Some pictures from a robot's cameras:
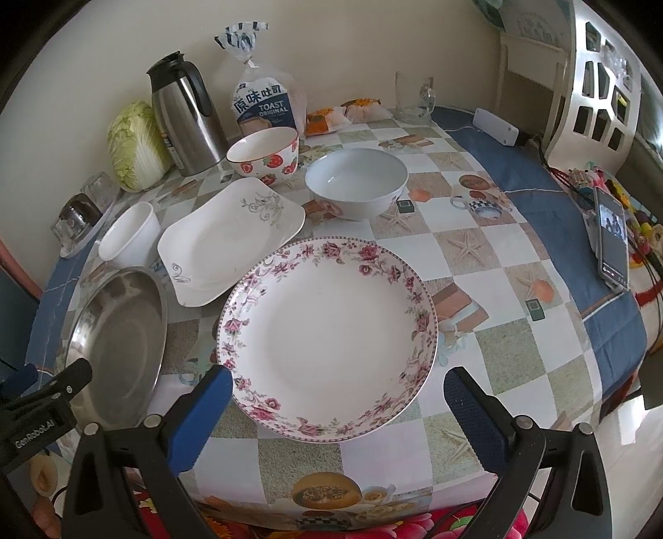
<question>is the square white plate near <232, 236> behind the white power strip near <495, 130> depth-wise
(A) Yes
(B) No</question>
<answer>(B)</answer>
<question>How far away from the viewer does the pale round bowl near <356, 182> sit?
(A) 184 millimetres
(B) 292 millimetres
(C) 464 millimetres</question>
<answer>(B)</answer>
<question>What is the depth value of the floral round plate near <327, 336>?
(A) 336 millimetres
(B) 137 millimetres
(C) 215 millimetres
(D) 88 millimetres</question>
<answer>(C)</answer>
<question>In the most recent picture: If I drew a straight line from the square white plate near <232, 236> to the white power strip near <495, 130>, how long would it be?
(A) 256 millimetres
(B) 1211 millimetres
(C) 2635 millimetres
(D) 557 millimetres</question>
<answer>(D)</answer>
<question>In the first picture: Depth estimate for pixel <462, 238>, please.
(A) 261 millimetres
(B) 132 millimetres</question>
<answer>(A)</answer>
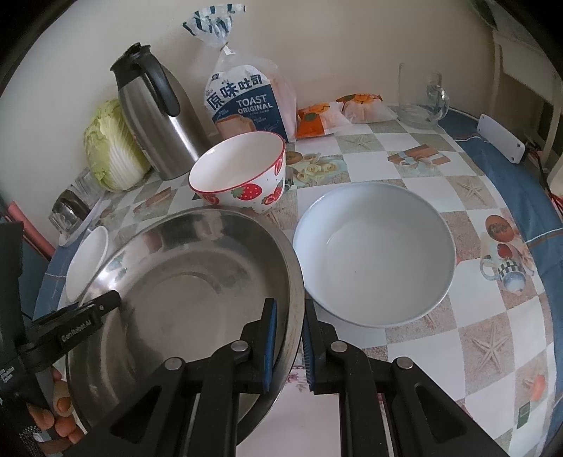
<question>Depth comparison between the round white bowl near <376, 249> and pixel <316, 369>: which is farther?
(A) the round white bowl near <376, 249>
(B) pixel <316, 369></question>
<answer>(A)</answer>
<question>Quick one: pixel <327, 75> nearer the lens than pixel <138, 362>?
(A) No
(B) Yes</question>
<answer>(A)</answer>
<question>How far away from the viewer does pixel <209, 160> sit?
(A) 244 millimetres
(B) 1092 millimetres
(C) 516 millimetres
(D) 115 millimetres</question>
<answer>(A)</answer>
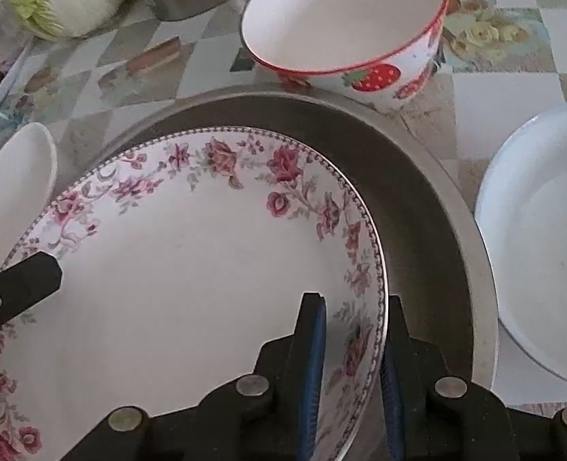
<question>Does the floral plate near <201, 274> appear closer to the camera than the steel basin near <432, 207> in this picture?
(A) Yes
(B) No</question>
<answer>(B)</answer>
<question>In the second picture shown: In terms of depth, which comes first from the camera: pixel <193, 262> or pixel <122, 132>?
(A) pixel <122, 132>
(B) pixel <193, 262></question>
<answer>(B)</answer>
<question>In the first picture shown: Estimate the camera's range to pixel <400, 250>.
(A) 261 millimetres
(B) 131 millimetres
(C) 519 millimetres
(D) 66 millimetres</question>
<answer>(A)</answer>
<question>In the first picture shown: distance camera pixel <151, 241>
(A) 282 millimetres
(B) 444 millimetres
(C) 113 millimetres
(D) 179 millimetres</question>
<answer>(A)</answer>
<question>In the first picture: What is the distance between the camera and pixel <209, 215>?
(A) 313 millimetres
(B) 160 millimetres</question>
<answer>(A)</answer>
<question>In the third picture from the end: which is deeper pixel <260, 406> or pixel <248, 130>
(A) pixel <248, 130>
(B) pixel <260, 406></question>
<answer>(A)</answer>
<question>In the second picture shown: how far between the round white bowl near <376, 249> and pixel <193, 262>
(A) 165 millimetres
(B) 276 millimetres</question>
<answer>(A)</answer>
